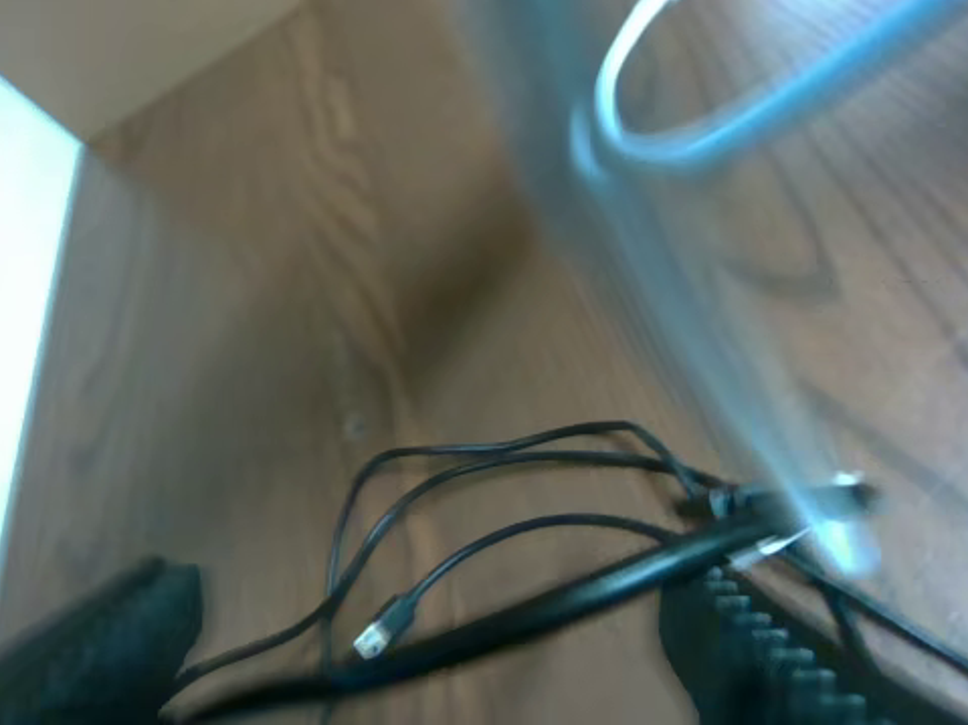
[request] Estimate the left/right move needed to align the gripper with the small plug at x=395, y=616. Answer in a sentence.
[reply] The lateral offset of the small plug at x=395, y=616 from the gripper fingertips is 0.7 in to the left.
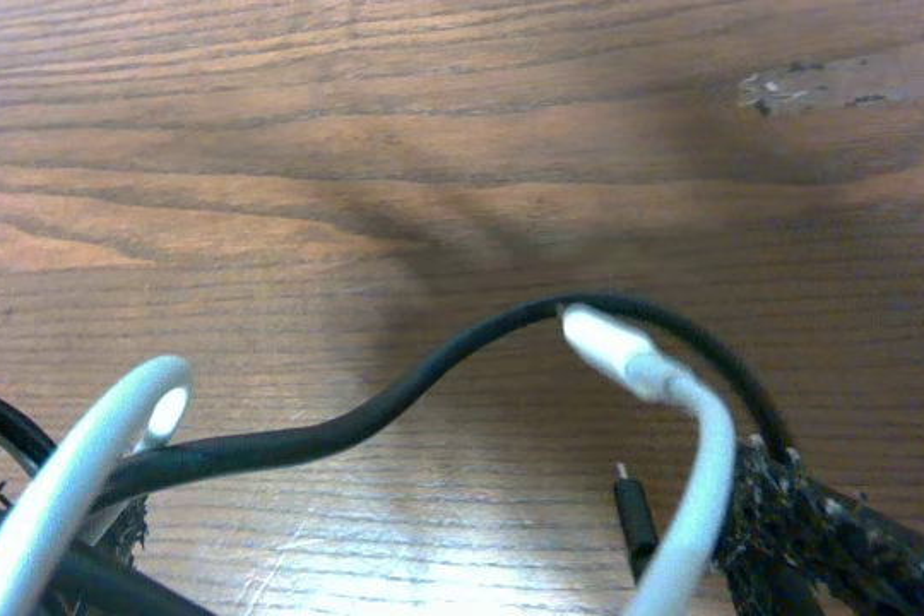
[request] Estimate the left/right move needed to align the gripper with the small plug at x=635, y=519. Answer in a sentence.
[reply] The lateral offset of the small plug at x=635, y=519 from the gripper fingertips is 2.4 in to the right.
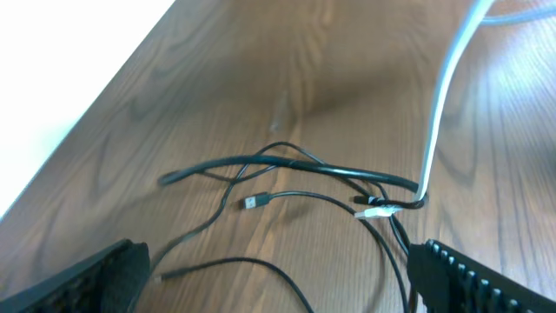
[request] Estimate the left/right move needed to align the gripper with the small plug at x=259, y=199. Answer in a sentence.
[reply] The lateral offset of the small plug at x=259, y=199 from the gripper fingertips is 1.0 in to the left.
